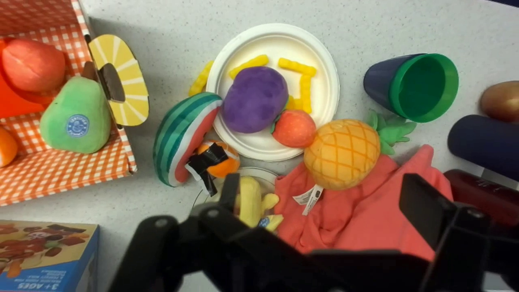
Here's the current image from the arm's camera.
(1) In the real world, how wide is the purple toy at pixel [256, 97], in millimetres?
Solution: I'd put it at 62 millimetres.
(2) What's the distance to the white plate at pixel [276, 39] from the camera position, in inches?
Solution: Looks like 14.3 inches.
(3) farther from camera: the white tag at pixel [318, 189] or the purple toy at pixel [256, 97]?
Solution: The white tag is further away.
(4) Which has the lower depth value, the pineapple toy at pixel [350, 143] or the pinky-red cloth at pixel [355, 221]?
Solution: The pineapple toy, I think.
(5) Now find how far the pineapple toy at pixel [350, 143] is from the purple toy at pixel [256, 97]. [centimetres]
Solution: 12.3 centimetres
